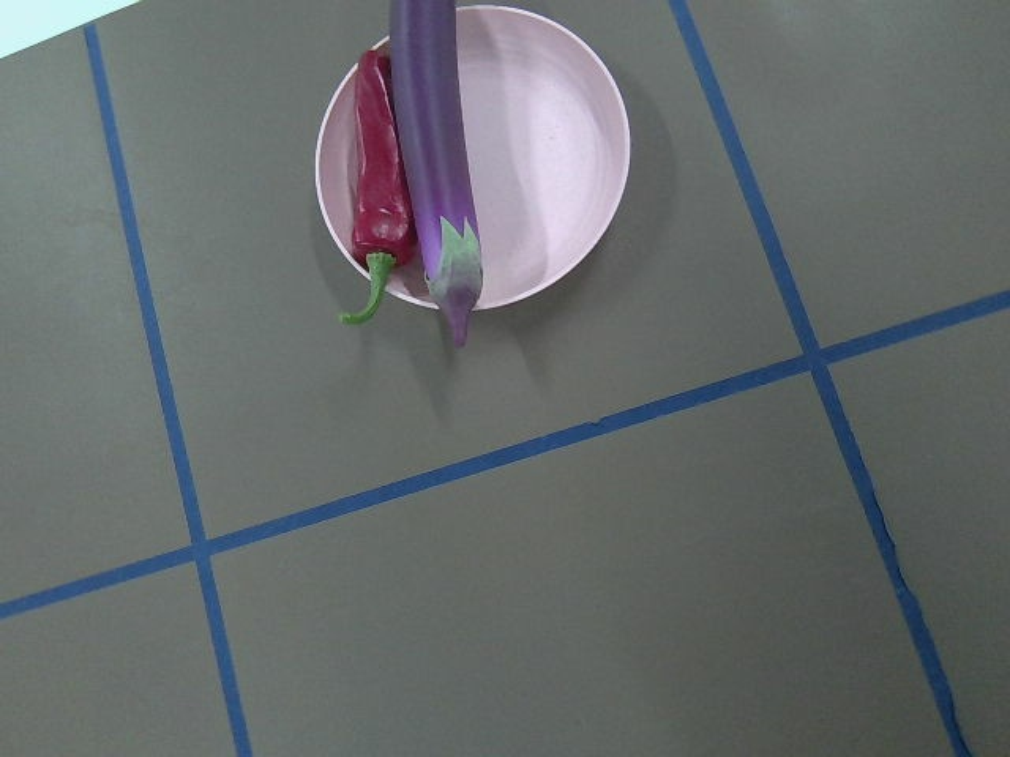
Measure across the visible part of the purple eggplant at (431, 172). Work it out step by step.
Real size: about 3.6 cm
Edge pixels: (406, 175), (467, 169)
Size in pixels = sqrt((467 - 406)^2 + (175 - 169)^2) = 61 px
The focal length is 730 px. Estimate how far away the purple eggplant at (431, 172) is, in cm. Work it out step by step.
Distance = focal length * real size / size in pixels = 730 * 3.6 / 61 = 43.1 cm
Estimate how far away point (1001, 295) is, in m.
0.424
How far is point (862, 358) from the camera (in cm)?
43.1
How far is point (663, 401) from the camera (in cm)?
44.5
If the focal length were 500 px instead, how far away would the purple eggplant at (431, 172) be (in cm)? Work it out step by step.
Distance = focal length * real size / size in pixels = 500 * 3.6 / 61 = 29.5 cm
